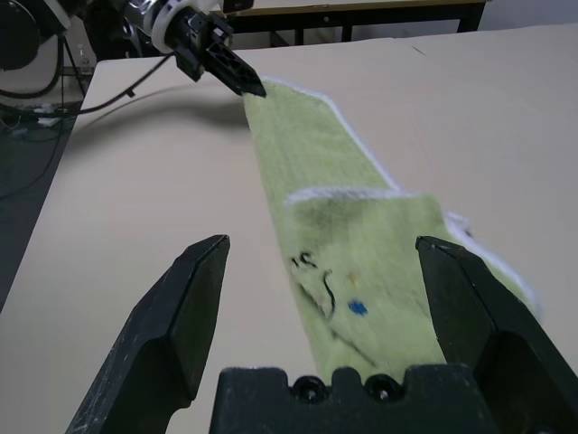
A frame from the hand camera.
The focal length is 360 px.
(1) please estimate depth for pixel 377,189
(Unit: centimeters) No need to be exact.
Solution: 31
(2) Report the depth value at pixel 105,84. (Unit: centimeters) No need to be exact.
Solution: 51
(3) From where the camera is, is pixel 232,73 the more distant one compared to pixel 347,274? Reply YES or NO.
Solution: YES.
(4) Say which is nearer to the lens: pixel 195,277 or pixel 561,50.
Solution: pixel 195,277
